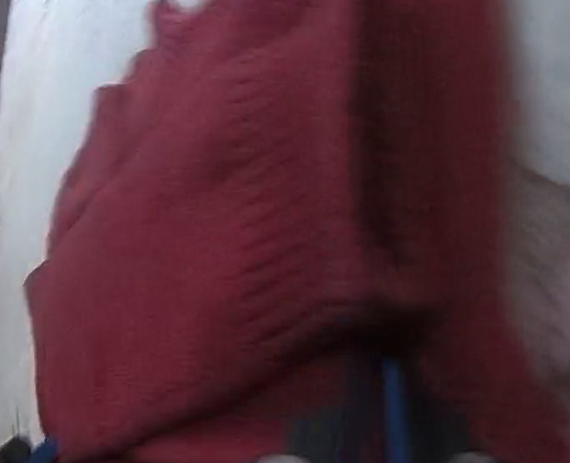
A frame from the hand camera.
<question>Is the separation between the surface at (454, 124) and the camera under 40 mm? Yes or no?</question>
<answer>No.</answer>
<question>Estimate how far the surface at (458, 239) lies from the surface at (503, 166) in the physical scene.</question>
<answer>About 18 mm.</answer>
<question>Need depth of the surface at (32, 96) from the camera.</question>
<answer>About 707 mm.</answer>
